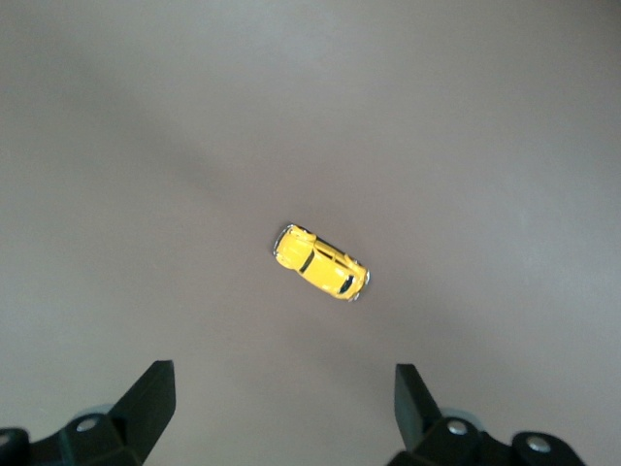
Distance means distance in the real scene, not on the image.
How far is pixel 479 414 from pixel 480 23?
44.4cm

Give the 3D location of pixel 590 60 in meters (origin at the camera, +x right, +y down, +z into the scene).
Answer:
(0.274, -0.172, 0.367)

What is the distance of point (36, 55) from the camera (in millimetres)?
414

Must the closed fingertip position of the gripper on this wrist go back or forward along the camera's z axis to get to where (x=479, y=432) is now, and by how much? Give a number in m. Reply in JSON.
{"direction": "back", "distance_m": 0.062}

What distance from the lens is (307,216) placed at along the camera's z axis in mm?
428

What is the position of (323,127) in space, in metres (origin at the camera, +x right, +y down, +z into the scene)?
(0.012, -0.115, 0.404)

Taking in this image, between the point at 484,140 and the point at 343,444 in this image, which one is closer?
the point at 484,140

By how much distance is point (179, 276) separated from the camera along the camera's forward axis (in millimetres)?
458

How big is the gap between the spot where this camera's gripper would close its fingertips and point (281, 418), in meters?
0.376

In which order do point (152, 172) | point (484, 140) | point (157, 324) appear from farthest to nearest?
point (157, 324), point (152, 172), point (484, 140)

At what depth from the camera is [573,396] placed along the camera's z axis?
44.7 cm

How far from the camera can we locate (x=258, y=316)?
0.461 m

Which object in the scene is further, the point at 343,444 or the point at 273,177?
the point at 343,444

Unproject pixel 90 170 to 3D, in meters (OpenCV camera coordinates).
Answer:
(-0.261, -0.075, 0.438)

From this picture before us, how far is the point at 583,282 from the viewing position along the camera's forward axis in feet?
1.366

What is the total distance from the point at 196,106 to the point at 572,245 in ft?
1.445

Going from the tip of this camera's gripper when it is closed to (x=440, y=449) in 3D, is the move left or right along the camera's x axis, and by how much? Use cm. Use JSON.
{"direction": "right", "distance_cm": 4.4}

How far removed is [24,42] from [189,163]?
22.2 cm

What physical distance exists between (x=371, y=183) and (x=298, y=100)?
0.119m

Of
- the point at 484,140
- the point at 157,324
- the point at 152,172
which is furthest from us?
the point at 157,324

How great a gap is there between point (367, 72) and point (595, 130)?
24.1 cm

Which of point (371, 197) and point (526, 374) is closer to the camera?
point (371, 197)

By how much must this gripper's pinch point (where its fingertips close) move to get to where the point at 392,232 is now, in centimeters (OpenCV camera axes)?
(10.0, -6.2, 26.0)

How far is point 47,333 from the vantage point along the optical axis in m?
0.494

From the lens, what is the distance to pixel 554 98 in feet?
1.239

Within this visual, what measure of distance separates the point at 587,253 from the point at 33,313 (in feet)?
2.228

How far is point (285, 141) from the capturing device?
411 mm
